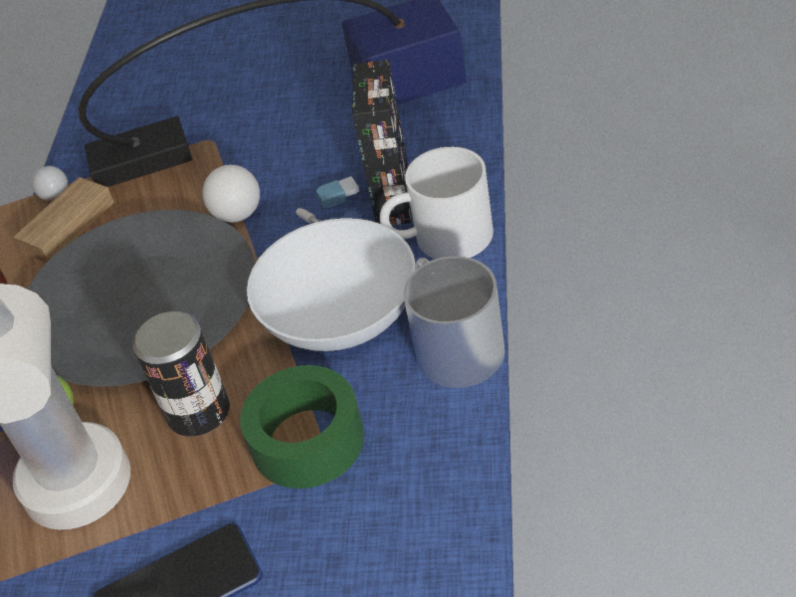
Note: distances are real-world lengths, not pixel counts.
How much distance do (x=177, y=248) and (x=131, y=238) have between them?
60mm

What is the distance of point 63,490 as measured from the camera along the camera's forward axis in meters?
1.145

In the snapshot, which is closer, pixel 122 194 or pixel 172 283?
pixel 172 283

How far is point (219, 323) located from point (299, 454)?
23.6cm

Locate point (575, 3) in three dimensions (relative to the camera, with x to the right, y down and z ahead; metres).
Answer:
(0.442, -0.734, 3.005)

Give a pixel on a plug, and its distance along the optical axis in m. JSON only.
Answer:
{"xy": [336, 192], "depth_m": 1.416}

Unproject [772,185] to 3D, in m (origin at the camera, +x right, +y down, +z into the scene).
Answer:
(0.762, -0.230, 2.455)

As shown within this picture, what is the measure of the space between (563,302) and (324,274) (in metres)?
1.062

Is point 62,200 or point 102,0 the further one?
point 102,0

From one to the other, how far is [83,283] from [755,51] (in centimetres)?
189.8

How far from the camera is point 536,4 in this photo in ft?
9.931

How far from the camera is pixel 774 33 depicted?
9.194 feet

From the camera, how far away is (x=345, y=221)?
132.3 centimetres

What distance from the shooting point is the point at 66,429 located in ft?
3.626

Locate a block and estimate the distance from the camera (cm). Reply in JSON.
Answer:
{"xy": [64, 219], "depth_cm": 144.1}

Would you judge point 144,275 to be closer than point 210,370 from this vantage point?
No

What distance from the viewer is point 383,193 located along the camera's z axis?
4.436 feet

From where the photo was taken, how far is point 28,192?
9.200ft

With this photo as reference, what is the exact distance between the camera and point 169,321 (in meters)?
1.157
